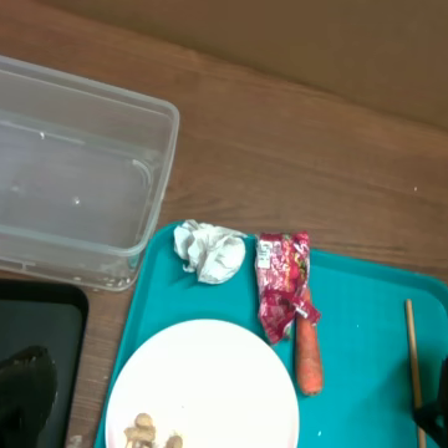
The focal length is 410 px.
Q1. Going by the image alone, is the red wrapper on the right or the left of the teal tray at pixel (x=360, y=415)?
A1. Left.

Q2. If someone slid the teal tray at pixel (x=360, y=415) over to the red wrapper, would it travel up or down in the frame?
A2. Up.

